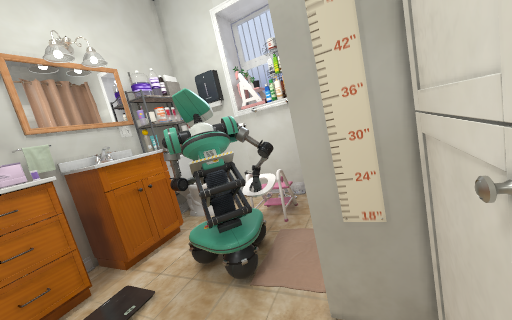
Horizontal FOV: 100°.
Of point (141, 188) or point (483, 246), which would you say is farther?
point (141, 188)

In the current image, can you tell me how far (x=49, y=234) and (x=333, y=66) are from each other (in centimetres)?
176.1

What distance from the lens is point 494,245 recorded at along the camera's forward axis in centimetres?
31.7

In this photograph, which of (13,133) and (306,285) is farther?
(13,133)

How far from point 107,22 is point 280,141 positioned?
2.235 metres

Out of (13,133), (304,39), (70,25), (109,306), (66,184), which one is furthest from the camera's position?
(70,25)

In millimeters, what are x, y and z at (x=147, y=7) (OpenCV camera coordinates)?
(-1381, -1941, 2758)

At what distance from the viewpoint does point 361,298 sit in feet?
2.823

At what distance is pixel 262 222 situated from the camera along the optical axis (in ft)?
4.902

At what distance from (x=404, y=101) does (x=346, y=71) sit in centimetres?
19.5

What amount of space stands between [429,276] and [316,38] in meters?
0.887

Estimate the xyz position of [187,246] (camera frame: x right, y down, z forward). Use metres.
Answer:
(-0.594, 0.750, 1.878)

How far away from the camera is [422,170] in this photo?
2.125ft

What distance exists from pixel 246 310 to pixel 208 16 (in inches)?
115.52

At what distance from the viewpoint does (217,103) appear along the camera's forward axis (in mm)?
2733

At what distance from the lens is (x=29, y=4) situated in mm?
1728

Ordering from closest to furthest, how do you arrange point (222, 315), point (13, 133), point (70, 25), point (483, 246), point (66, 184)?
point (483, 246) → point (222, 315) → point (13, 133) → point (66, 184) → point (70, 25)

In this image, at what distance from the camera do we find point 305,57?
0.741m

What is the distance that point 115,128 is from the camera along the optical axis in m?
2.198

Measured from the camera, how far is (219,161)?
4.543 ft

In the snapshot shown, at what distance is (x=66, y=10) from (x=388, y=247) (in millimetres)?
2982

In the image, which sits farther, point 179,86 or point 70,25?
point 179,86

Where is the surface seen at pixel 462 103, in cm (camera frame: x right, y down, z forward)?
(31.7, -8.7, 33.3)
